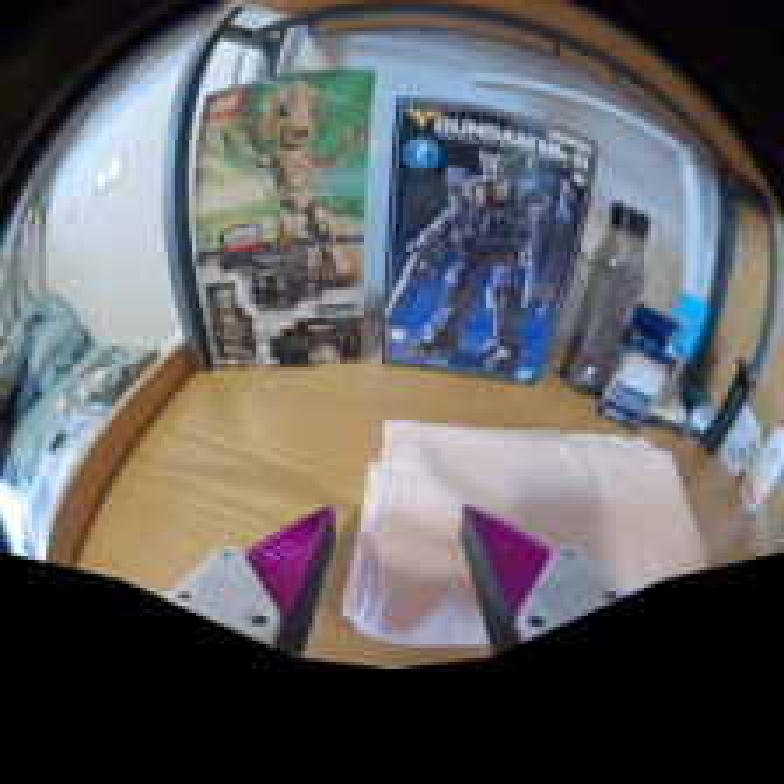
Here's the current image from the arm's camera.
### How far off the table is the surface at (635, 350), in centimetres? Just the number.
10.0

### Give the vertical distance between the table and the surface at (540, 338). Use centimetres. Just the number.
7.0

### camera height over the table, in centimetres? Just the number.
21.1

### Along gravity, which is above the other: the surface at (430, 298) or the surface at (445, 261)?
surface at (445, 261)

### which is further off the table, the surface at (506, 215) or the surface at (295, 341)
surface at (506, 215)

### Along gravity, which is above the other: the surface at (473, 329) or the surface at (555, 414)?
surface at (473, 329)

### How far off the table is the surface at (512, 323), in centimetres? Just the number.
8.2

